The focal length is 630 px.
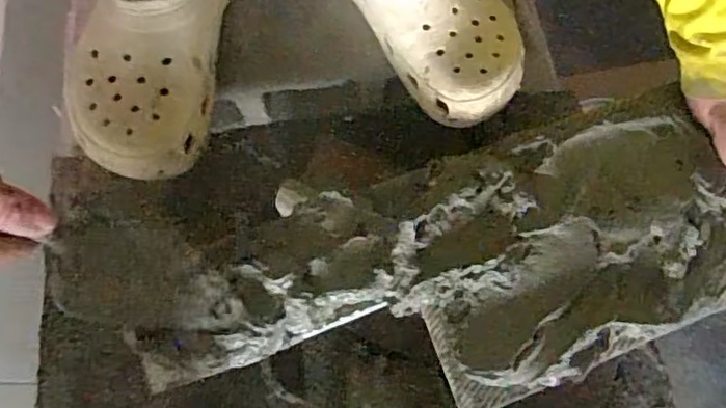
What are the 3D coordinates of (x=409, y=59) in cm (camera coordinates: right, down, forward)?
(4.0, -12.3, 52.1)

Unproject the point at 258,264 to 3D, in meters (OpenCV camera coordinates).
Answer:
(-0.074, 0.042, 0.465)

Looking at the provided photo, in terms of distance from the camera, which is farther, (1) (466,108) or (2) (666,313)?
(1) (466,108)

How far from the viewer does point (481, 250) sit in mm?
489

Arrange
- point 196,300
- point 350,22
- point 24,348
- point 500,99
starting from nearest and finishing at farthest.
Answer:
point 196,300, point 500,99, point 350,22, point 24,348

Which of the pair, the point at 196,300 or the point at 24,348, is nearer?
the point at 196,300

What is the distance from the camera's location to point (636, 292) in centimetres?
45.9

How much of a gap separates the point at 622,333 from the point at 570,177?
0.411ft

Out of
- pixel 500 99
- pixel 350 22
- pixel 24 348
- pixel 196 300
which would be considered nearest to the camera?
pixel 196 300

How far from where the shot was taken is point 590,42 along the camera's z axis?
3.568ft

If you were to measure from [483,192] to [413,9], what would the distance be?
16.0 centimetres

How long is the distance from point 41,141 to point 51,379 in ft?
1.212

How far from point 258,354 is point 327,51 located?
0.278 m

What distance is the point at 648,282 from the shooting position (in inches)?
18.18

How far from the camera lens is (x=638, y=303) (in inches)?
17.94

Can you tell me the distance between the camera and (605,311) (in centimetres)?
45.4

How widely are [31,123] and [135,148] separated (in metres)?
0.391

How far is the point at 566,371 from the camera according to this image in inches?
17.85

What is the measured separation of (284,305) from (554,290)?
19.9 centimetres

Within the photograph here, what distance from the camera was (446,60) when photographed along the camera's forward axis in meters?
0.507

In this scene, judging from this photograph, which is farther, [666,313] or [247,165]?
[247,165]

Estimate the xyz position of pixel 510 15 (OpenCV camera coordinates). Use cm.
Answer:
(13.0, -16.6, 52.8)

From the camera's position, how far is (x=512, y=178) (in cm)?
48.2
